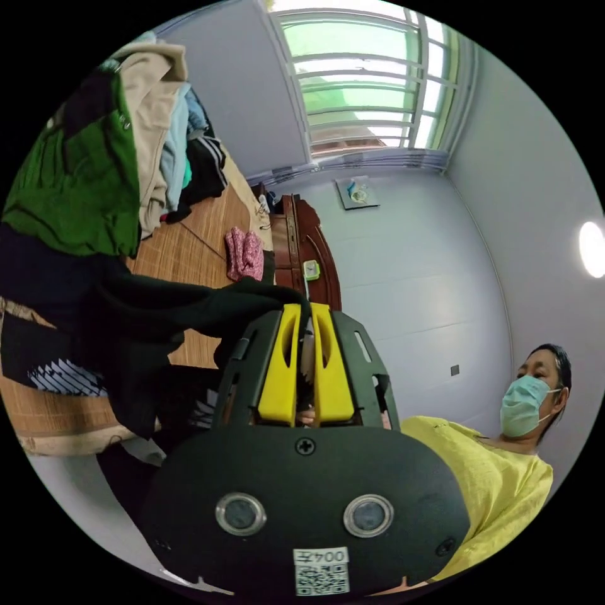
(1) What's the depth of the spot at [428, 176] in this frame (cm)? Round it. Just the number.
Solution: 188
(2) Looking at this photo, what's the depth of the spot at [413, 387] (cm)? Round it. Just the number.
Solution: 145
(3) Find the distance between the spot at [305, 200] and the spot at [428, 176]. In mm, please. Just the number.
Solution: 2039
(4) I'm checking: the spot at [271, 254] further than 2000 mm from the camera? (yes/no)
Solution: no
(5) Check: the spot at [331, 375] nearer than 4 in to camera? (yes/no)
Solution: yes
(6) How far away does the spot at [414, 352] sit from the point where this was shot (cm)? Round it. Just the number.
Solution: 152
